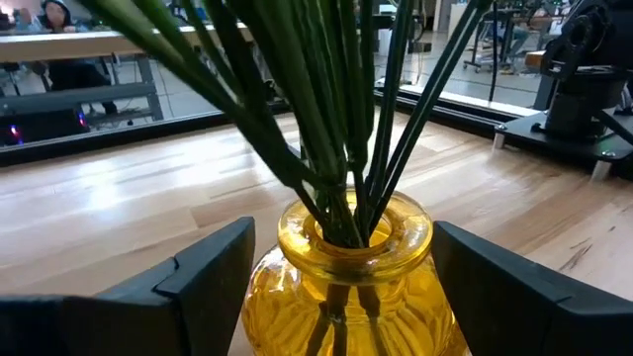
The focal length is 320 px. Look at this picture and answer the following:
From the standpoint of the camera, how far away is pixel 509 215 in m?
0.27

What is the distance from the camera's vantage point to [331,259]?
0.10 meters

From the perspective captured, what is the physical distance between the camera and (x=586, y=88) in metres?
0.33

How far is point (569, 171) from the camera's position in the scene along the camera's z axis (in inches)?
12.99

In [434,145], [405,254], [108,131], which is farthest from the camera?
[108,131]

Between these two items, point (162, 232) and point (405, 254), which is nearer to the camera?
point (405, 254)

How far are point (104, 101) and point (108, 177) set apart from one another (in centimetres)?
271.8

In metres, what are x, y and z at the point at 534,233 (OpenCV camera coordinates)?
(0.166, 0.041, 0.244)

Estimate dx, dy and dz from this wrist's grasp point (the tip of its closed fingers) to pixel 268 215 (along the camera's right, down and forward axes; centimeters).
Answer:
(-5.4, 1.1, 17.0)

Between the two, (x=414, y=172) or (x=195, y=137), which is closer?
(x=414, y=172)

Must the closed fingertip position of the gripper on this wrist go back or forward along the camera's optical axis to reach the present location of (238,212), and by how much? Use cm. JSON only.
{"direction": "forward", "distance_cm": 17.6}

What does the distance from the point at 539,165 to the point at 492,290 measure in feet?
1.10

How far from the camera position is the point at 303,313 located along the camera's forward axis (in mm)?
101

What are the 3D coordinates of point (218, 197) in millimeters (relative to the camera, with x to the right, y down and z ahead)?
(-98, 16, 311)

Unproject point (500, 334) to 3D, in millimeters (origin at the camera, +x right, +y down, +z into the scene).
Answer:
(42, 35, 72)

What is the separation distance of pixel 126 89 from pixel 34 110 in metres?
0.62

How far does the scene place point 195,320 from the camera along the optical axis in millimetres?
66

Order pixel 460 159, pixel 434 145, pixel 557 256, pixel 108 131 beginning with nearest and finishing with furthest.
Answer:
pixel 557 256 → pixel 460 159 → pixel 434 145 → pixel 108 131

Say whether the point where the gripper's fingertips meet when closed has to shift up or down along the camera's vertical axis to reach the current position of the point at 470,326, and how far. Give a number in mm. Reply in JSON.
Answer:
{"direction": "down", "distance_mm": 19}

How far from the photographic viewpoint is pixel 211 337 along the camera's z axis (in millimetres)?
75

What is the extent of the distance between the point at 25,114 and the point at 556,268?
118.86 inches

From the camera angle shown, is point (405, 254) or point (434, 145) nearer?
point (405, 254)

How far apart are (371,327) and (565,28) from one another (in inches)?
15.75

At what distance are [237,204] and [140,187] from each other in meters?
0.12

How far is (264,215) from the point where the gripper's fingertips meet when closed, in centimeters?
18.0

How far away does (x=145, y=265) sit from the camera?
22.7cm

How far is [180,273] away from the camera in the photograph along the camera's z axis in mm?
67
